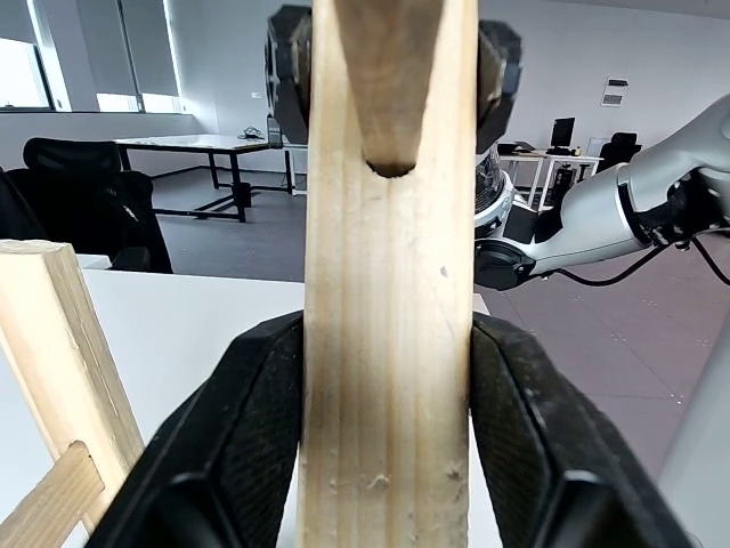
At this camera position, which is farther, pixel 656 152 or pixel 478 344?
pixel 656 152

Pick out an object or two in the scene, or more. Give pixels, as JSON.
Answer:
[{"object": "long desk", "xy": [187, 143]}, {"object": "dark monitor", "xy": [560, 131]}, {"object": "black office chair", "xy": [71, 203]}]

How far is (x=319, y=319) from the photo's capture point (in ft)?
0.268

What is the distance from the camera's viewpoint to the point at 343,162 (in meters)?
0.079

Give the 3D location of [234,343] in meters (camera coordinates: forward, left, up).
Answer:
(0.073, 0.030, -0.010)

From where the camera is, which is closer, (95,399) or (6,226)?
(95,399)

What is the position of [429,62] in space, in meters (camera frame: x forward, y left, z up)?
(0.053, -0.008, 0.036)

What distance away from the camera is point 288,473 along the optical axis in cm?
7.6

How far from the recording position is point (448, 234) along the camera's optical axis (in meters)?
0.081

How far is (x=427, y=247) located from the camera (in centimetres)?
8.0

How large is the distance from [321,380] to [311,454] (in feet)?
0.058

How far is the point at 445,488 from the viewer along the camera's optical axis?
0.082 metres

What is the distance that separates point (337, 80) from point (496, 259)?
27.5 centimetres

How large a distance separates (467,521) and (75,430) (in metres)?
0.186

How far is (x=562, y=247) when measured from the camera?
1.006 feet

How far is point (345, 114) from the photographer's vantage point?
0.078 m

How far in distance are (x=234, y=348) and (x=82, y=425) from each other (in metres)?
0.154

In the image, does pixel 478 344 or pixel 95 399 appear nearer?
pixel 478 344
